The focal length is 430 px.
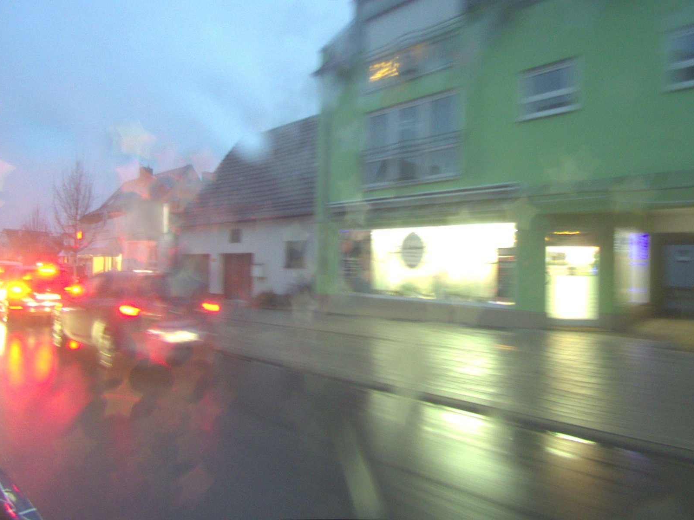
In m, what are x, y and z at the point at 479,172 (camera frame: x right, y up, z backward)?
(3.11, 2.00, -10.21)

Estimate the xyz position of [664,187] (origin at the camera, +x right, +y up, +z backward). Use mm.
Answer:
(5724, 1267, -7977)

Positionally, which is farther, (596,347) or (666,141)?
(596,347)

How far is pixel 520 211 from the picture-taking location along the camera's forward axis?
955 centimetres

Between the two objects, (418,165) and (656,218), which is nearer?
(418,165)

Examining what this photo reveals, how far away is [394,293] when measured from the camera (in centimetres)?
1205

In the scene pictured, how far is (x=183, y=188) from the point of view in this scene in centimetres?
4700

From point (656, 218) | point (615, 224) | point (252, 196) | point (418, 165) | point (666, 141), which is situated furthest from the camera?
point (252, 196)

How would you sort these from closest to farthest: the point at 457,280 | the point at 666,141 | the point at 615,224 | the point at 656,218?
the point at 666,141 < the point at 615,224 < the point at 457,280 < the point at 656,218

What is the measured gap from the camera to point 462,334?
397 inches

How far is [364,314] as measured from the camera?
12.3 metres

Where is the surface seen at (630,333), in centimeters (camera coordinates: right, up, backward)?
(579, -145, -903)

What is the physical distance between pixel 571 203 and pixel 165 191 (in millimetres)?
45005

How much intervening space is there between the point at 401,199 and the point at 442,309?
9.75ft

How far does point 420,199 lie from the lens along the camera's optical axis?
430 inches

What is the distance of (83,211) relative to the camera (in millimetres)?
20873

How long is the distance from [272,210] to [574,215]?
10.8 m

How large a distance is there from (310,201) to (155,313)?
33.6 feet

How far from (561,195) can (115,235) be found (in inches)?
1104

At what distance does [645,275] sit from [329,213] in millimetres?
9023

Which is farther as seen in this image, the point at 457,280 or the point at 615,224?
the point at 457,280

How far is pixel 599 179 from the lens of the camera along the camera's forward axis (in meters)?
8.57

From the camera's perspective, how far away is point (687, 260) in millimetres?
23479
